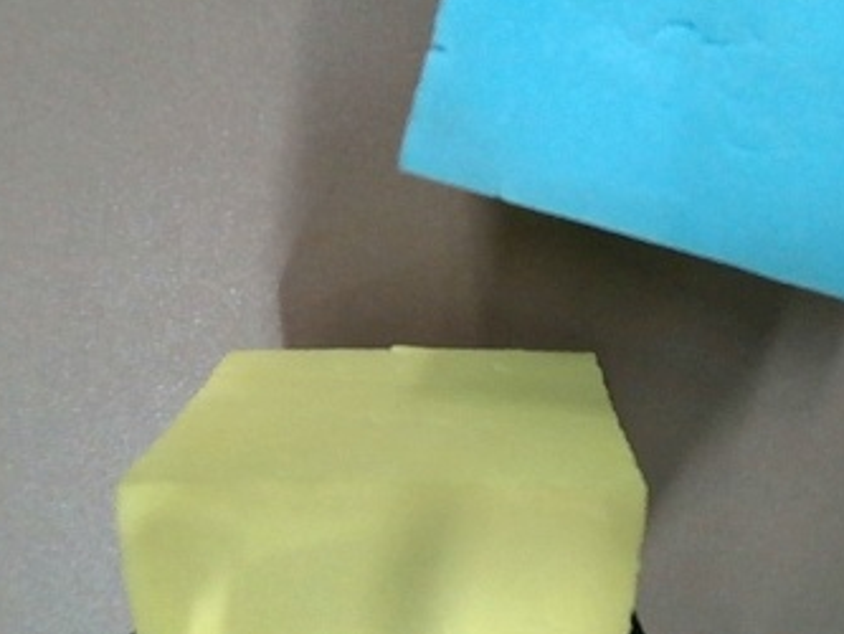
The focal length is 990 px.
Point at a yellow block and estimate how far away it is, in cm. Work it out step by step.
Position in the image: (383, 543)
Edge pixels: (135, 611), (629, 611)
Size in the image = 629 − 135 = 494 px
True size ≈ 6.0 cm
Distance from the camera = focal length × true size ÷ size in the image = 990 × 6.0 ÷ 494 = 12.0 cm
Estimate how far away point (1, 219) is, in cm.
17.9
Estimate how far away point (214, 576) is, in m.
0.117
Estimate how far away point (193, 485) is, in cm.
11.6
